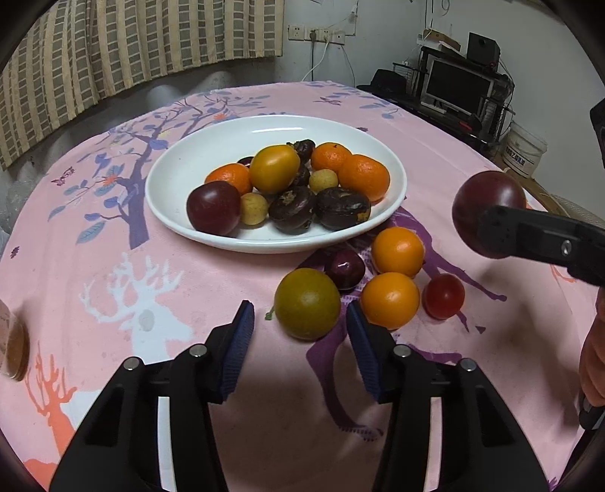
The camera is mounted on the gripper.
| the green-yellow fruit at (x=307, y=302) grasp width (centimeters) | 3.6 |
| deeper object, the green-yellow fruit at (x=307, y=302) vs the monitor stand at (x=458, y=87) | monitor stand |
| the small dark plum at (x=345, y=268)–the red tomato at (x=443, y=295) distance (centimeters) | 6.8 |
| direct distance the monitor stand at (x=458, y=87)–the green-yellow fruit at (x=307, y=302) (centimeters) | 157.2 |
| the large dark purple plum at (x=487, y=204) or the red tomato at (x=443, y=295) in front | large dark purple plum |
